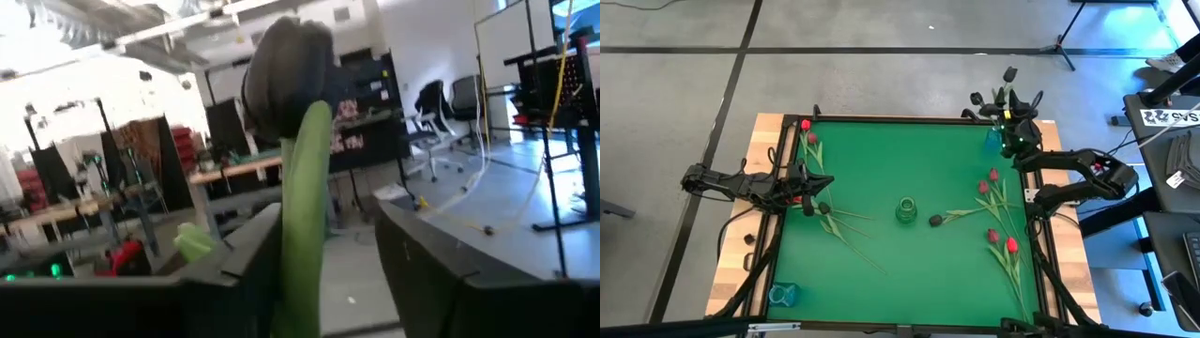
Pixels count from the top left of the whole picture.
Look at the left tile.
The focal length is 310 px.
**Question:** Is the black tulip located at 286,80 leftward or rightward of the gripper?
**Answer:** left

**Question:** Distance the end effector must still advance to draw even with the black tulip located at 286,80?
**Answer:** around 1.2 centimetres

